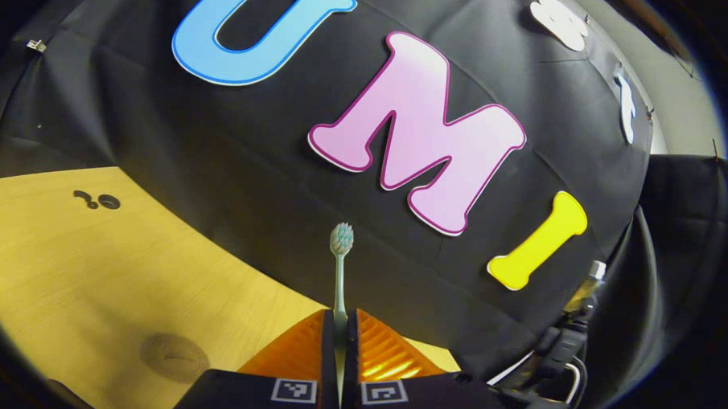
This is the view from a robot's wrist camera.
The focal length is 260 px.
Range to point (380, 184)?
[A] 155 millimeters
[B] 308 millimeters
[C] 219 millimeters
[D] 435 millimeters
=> D
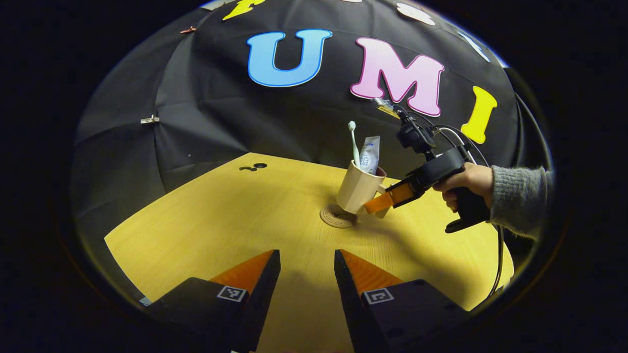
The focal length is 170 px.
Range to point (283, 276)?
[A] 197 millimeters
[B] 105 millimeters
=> A
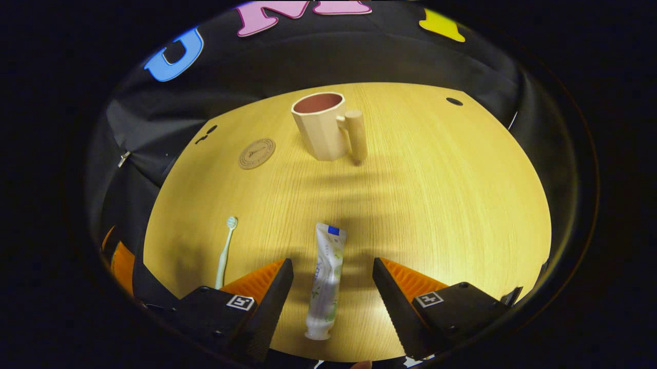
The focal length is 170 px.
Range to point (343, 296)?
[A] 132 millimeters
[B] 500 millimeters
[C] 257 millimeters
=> A
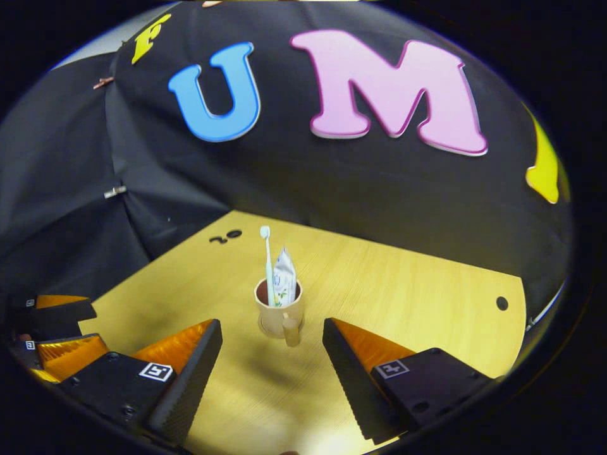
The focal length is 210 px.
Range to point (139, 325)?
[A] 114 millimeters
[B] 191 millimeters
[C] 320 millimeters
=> C
